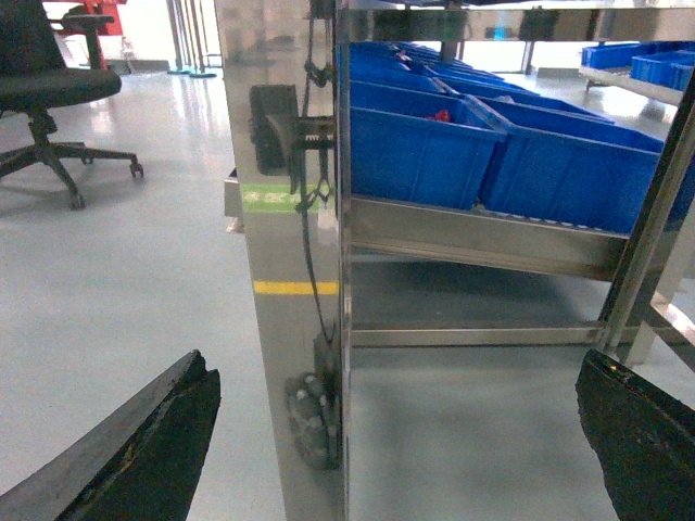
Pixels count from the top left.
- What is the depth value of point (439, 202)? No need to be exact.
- Approximately 0.86 meters
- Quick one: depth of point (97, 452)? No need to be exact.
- Approximately 0.07 meters
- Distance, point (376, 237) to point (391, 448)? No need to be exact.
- Approximately 0.39 meters
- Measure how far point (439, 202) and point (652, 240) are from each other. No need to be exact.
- Approximately 0.38 meters
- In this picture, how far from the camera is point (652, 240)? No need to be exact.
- Approximately 0.77 meters
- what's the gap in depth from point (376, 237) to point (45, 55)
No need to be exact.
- Approximately 0.87 meters
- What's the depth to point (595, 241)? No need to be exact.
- Approximately 0.87 meters
